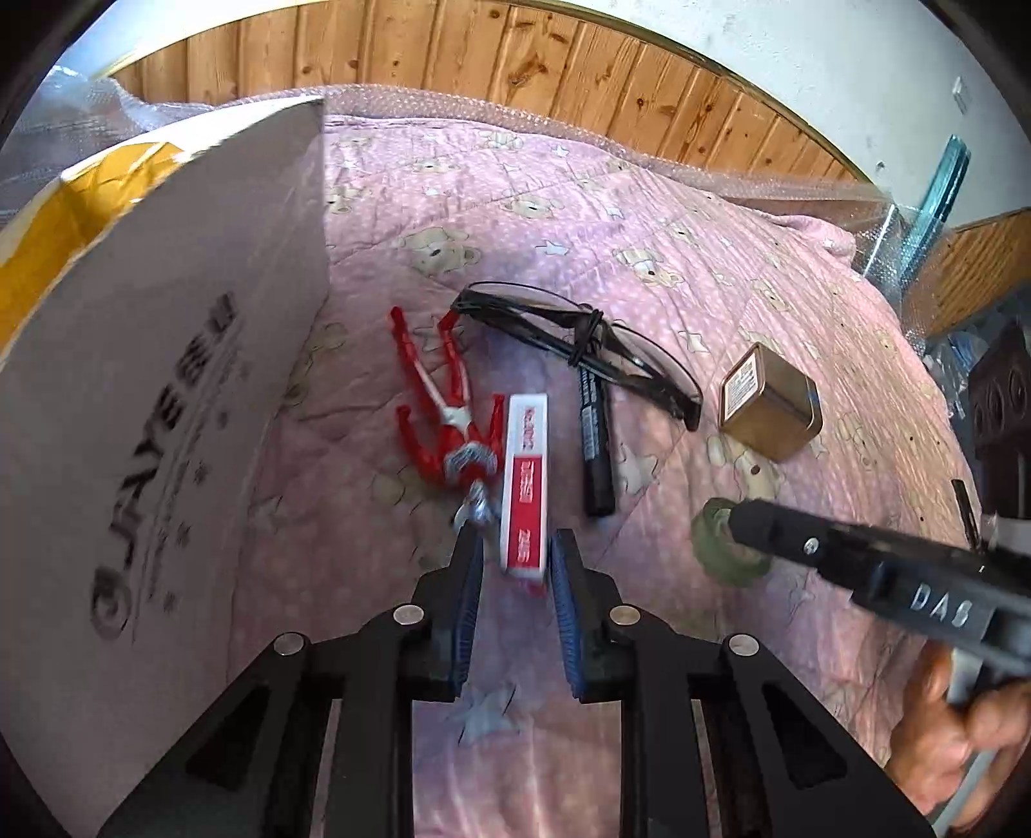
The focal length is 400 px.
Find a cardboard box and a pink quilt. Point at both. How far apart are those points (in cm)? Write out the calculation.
Cardboard box: at (524, 501), depth ≈ 12.8 cm
Pink quilt: at (435, 207), depth ≈ 28.3 cm
Offset in the image plane ≈ 22.1 cm
Depth offset = 28.3 - 12.8 = 15.5 cm
Straight-line distance = √(offset in the image plane² + depth offset²) = √(22.1² + 15.5²) = 27.0 cm
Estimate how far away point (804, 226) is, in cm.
56.2
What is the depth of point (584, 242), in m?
0.298
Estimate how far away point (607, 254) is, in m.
0.295
